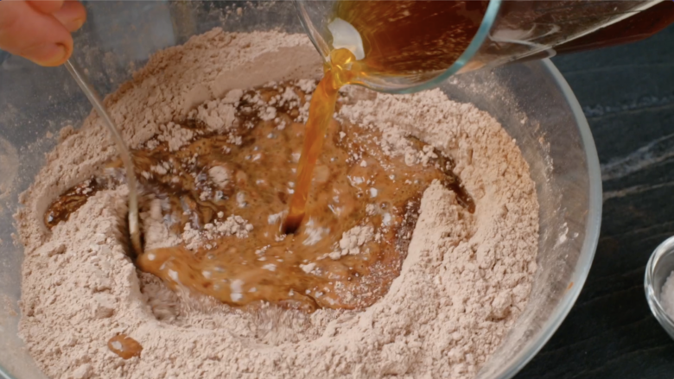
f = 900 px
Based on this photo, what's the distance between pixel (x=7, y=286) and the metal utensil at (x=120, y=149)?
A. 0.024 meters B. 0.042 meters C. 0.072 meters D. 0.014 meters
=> C.
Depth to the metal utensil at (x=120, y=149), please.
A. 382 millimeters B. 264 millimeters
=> A.
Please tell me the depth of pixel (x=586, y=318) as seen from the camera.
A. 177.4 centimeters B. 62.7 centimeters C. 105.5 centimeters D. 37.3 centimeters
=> D.
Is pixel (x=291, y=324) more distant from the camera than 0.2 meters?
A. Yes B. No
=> A.
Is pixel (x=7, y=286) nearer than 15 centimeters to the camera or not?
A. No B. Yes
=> A.
